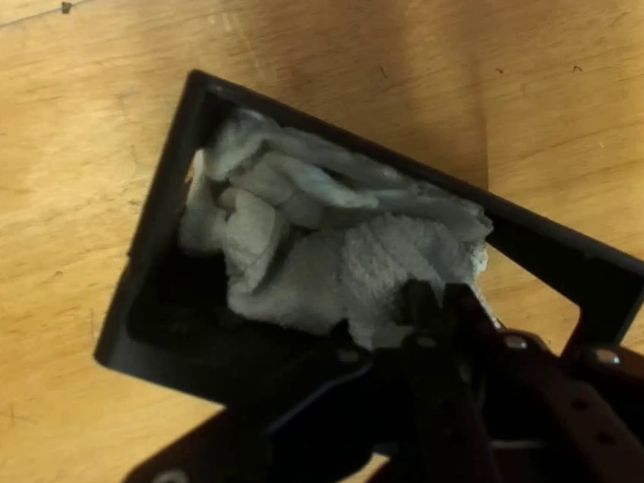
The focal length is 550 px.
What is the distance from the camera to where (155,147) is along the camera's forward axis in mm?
260

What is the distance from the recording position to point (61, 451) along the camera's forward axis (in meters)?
0.298

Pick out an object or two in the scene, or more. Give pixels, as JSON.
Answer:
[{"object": "grey cloth", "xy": [306, 278]}]

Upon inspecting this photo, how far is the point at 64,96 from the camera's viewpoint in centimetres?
25.2

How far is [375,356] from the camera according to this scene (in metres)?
0.127

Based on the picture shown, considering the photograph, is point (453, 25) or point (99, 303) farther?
point (99, 303)

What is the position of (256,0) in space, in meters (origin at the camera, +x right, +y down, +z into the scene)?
(-0.029, -0.108, 0.247)

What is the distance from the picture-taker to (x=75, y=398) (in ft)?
0.953

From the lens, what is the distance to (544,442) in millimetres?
95

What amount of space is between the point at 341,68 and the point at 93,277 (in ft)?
0.517

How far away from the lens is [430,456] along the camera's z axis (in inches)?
3.26

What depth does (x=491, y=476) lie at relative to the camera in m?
0.076

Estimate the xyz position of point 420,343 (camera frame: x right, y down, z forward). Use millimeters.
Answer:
(23, 24, 126)

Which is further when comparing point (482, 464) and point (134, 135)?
point (134, 135)

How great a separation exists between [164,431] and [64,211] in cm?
12.8

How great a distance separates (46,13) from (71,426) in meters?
0.204

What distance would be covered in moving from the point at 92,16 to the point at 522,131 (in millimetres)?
206

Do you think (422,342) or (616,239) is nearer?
(422,342)
